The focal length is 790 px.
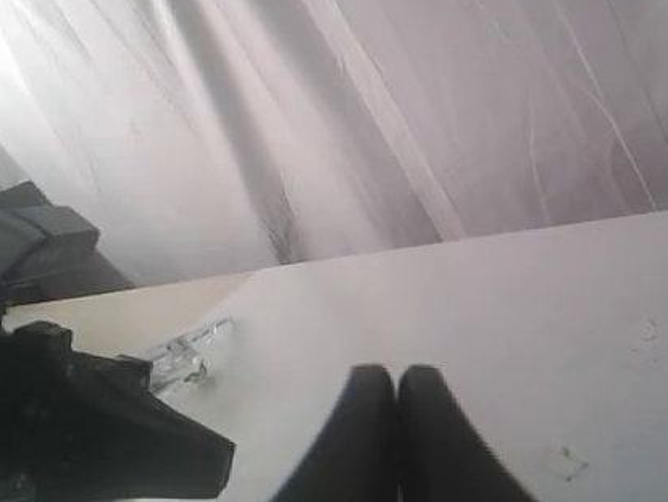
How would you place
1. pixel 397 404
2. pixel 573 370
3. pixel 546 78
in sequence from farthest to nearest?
pixel 546 78 → pixel 573 370 → pixel 397 404

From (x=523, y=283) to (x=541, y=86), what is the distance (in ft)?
0.854

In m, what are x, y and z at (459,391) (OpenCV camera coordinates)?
(0.127, 0.142, 0.811)

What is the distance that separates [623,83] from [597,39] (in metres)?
0.062

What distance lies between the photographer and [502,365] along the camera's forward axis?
81.4cm

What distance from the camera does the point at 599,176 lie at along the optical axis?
1.026 metres

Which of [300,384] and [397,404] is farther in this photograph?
[300,384]

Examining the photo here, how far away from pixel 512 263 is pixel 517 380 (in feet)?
0.961

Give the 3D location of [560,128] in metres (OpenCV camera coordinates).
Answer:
(0.298, -0.161, 1.026)

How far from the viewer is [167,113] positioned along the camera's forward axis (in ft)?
5.146

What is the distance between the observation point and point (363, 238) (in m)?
1.417

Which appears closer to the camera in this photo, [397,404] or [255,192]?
[397,404]

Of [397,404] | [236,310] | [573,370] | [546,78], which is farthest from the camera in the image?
[236,310]

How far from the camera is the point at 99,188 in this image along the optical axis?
183.1 cm

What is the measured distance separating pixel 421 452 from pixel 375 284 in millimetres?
1128

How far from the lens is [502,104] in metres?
1.066

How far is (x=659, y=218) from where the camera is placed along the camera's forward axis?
945mm

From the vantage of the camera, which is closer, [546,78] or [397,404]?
[397,404]

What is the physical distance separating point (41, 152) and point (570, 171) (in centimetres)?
129.8

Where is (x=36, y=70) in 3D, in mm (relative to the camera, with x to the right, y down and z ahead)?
(-629, -384, 1718)

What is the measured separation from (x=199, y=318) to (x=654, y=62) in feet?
2.989

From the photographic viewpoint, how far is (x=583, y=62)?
3.137 ft

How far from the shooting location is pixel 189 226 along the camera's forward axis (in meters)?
1.734
